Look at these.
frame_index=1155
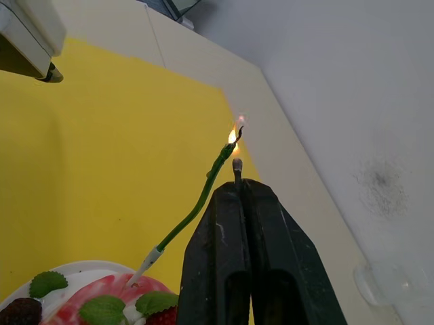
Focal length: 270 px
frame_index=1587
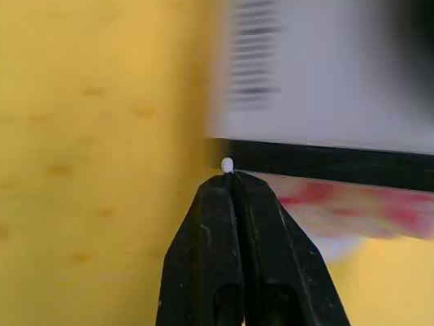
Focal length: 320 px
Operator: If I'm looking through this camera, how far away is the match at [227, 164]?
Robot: 4.0 inches
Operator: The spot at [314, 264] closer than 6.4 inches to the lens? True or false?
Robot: true
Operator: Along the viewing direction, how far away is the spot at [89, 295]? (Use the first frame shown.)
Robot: 5.3 inches
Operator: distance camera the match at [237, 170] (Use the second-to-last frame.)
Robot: 4.4 inches
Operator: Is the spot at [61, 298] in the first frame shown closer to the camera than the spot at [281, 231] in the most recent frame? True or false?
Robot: false
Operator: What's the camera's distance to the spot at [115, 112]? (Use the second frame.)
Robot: 6.0 inches
